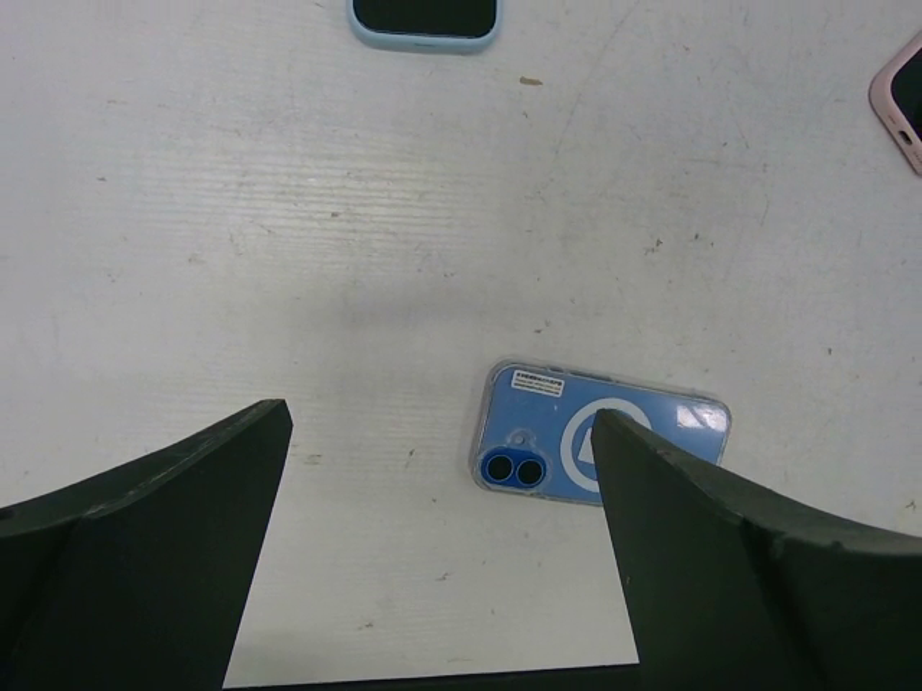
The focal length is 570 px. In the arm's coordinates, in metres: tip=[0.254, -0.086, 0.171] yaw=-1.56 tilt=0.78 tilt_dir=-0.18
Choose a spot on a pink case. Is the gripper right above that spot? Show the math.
Pink case: at (891, 115)
Where the gripper would land: (398, 347)
Gap right in the image ≈ 0.286 m
Gap up in the image ≈ 0.133 m
Image right, in the arm's axes = (cos(yaw), sin(yaw)) = (cos(-1.56), sin(-1.56)) = (0.011, -1.000)
Image up, in the arm's axes = (-sin(yaw), cos(yaw)) = (1.000, 0.011)
Move = gap right × image right + gap up × image up = 0.286 × (0.011, -1.000) + 0.133 × (1.000, 0.011) = (0.136, -0.285) m
Target = tip + move = (0.254, -0.086) + (0.136, -0.285) = (0.390, -0.371) m
Distance to move = √(0.136² + (-0.285)²) = 0.316 m
Lined up (within 0.02 m)? 0.316 ≥ 0.02, so no
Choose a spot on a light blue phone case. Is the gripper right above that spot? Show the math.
Light blue phone case: at (389, 42)
Where the gripper would land: (398, 347)
Gap right in the image ≈ -0.003 m
Gap up in the image ≈ 0.151 m
Image right, in the arm's axes = (cos(yaw), sin(yaw)) = (cos(-1.56), sin(-1.56)) = (0.011, -1.000)
Image up, in the arm's axes = (-sin(yaw), cos(yaw)) = (1.000, 0.011)
Move = gap right × image right + gap up × image up = -0.003 × (0.011, -1.000) + 0.151 × (1.000, 0.011) = (0.151, 0.005) m
Target = tip + move = (0.254, -0.086) + (0.151, 0.005) = (0.405, -0.081) m
Distance to move = √(0.151² + 0.005²) = 0.151 m
Lined up (within 0.02 m)? 0.151 ≥ 0.02, so no
